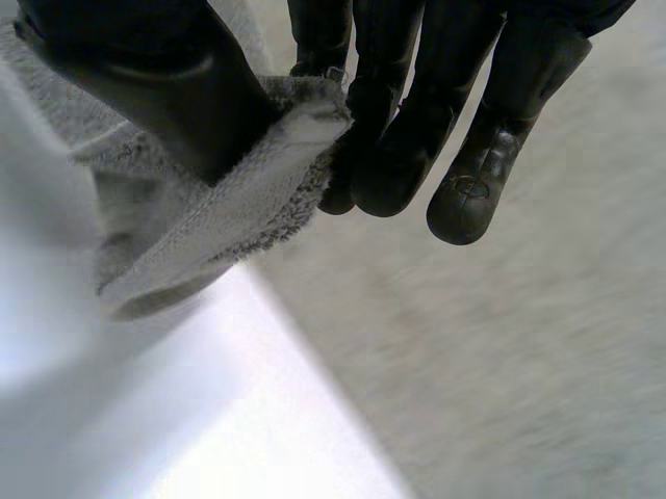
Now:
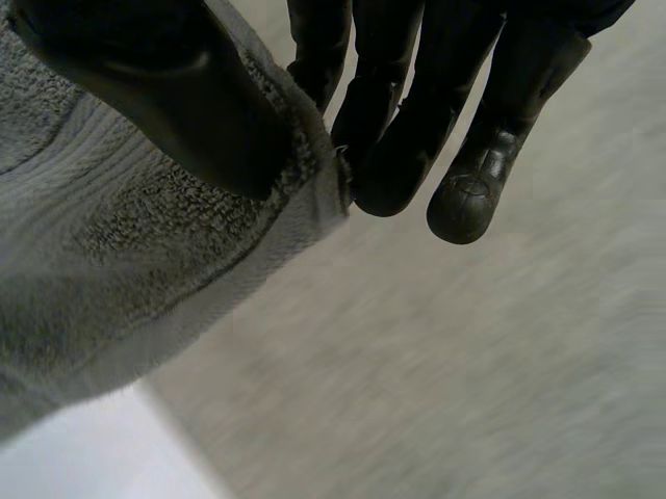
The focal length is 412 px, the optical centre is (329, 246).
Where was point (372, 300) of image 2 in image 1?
[537, 253]
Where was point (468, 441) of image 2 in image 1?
[648, 416]
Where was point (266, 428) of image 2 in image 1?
[415, 379]
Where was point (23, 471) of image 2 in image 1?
[221, 389]
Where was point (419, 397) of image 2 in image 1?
[588, 362]
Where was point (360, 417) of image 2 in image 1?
[517, 376]
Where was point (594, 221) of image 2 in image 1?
out of view
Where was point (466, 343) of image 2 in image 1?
[653, 306]
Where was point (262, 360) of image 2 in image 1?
[413, 310]
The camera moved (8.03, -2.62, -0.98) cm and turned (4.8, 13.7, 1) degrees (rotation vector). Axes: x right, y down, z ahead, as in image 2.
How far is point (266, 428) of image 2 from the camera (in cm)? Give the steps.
In image 1: (415, 379)
Lens distortion: small
With the camera's turn undone = (415, 379) rotated by (-4.8, -13.7, -1) degrees = (319, 414)
Disparity in x = 319 - 266 = 53 px
Pixels from centre = 319 - 329 = -10 px
Depth = (focal length × move right - pixels from centre × move ahead) / disparity = (412 × 8.03 - (-10) × (-0.98)) / 53 = (3308.36 - 9.8) / 53 = 3298.56 / 53 = 62.2 cm
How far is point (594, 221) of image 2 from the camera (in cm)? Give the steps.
In image 1: out of view, so can't triangulate
Depth by eye ≈ 60.6 cm
